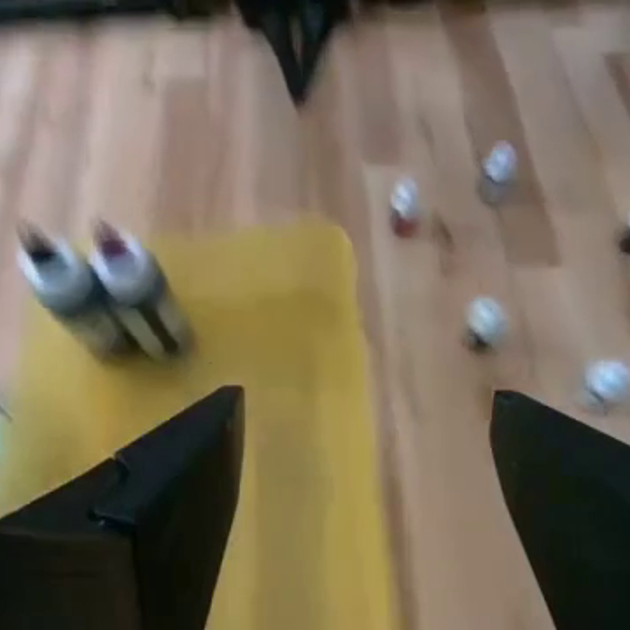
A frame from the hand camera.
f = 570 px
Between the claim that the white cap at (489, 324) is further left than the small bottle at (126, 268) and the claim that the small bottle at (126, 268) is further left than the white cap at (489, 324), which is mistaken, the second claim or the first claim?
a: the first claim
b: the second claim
a

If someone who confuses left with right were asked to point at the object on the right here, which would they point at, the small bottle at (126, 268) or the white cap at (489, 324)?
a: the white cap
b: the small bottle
b

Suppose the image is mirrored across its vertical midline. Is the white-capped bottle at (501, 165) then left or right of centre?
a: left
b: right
a

